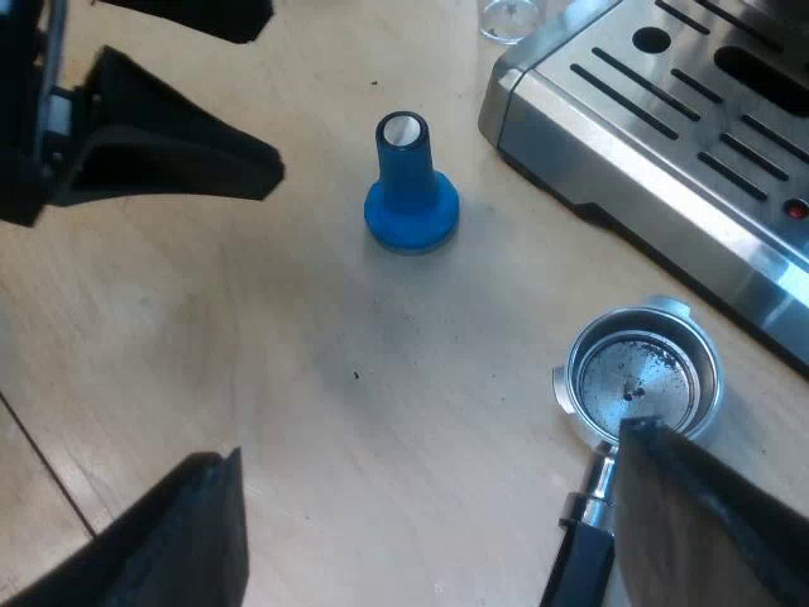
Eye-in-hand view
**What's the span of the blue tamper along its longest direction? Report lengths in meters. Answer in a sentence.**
The longest measurement of the blue tamper is around 0.073 meters.

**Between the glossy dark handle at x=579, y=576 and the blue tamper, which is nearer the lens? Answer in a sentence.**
From the camera's viewpoint, the closer of the blue tamper and the glossy dark handle at x=579, y=576 is the glossy dark handle.

